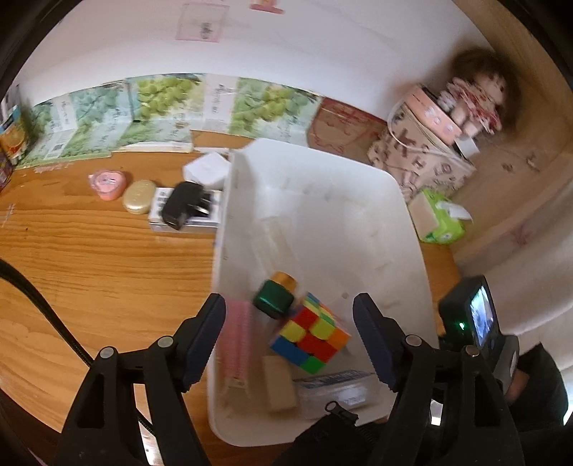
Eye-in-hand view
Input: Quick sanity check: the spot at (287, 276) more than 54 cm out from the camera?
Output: Nope
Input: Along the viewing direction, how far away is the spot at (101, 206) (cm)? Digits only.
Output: 23.2
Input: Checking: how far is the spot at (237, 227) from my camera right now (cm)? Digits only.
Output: 28.0
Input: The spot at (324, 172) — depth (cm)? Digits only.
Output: 31.0
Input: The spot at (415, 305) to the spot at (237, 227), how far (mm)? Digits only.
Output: 255
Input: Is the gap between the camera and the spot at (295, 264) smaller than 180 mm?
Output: Nope
